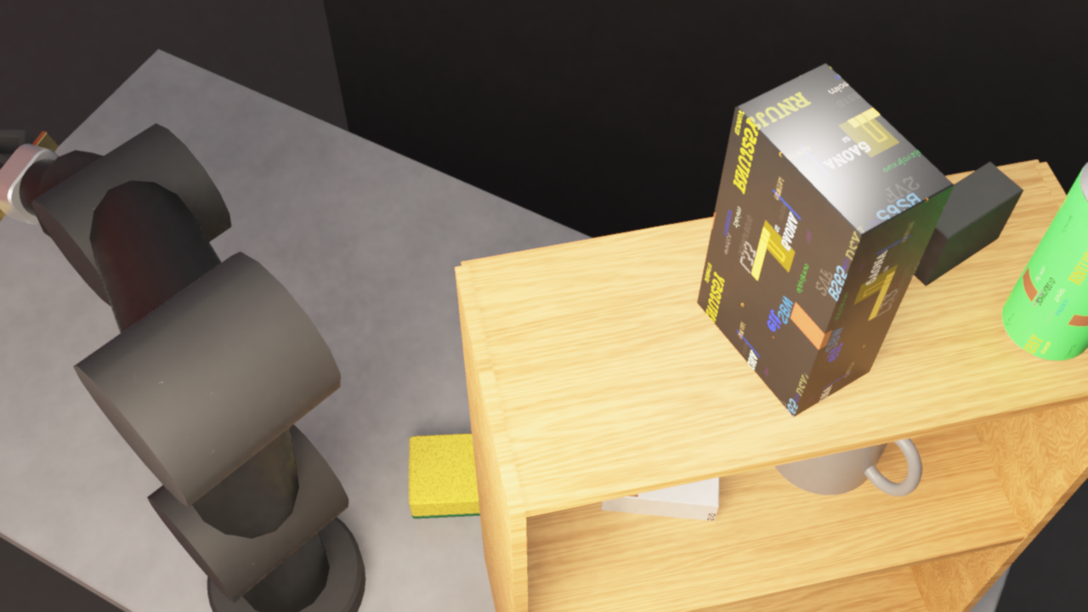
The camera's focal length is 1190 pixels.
Operator: Looking at this photo, would you say the box at (815, 235) is nearer to the camera than the point at (597, 228)? (Y/N)
Robot: Y
Operator: Estimate, in the real 3D scene, the distance from the point at (762, 290) to the box at (815, 235). Use cm. Tell me briefly.
Robot: About 7.7 centimetres apart.
Operator: Are the camera and the point at (416, 469) separated by more than 200 centimetres? (Y/N)
Robot: N
Operator: Tell me the distance from the viewpoint to the point at (1059, 391). Use cm. Tell me briefly.
Robot: About 69.2 centimetres from the camera.
